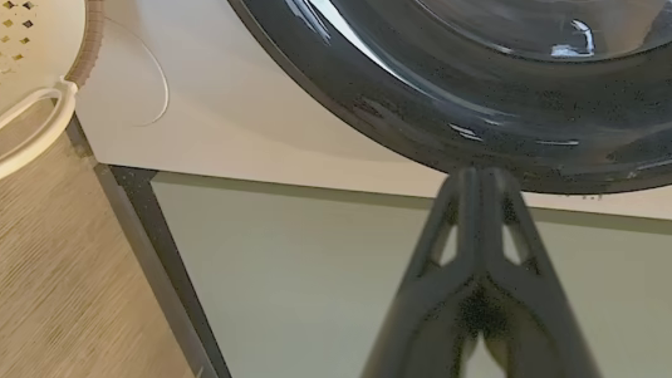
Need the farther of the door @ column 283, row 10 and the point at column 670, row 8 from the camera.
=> I'd go with the door @ column 283, row 10.
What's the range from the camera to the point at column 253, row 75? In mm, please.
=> Somewhere near 511 mm.
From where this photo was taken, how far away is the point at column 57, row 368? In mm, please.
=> Maybe 701 mm.
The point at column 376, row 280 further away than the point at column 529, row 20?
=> yes
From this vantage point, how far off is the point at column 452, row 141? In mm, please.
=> 431 mm from the camera.
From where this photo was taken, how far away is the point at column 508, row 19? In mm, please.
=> Estimated at 400 mm.
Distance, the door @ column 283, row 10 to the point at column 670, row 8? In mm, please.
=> It's about 256 mm.
